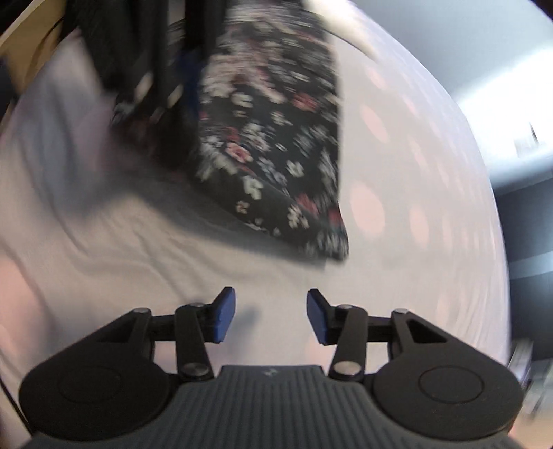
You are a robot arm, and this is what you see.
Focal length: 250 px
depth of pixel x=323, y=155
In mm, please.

Around 280 mm

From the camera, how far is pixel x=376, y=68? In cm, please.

Around 50.8 cm

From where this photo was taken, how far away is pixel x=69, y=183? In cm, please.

Around 15.9 cm

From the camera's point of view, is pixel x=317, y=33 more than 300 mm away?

Yes

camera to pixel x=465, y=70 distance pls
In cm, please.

Around 103.0 cm

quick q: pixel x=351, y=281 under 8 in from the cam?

No

